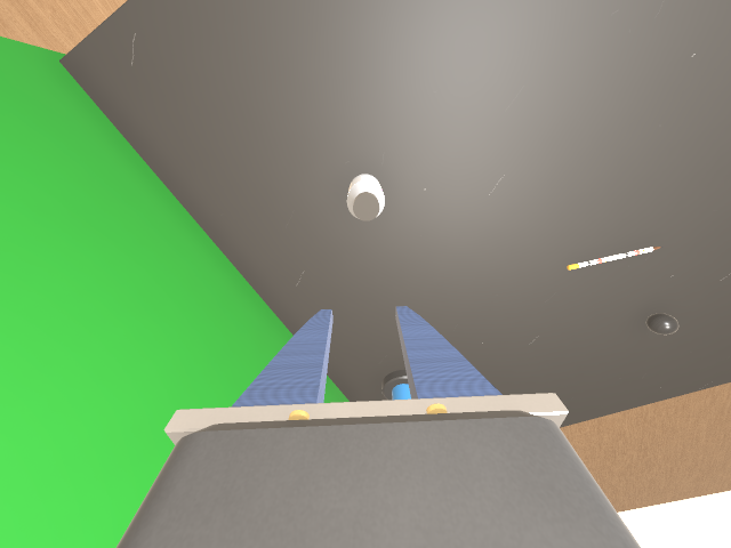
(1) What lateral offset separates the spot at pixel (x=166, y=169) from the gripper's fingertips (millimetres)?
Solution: left: 266 millimetres
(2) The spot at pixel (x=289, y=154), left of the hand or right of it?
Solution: left
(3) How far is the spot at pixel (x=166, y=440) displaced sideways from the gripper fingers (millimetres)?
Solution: left: 184 millimetres
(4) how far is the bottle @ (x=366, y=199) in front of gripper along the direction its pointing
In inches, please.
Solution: 7 inches
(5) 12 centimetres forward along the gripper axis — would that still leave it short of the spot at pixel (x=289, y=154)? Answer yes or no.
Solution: yes
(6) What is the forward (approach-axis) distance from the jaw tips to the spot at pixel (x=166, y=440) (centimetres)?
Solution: 4 centimetres
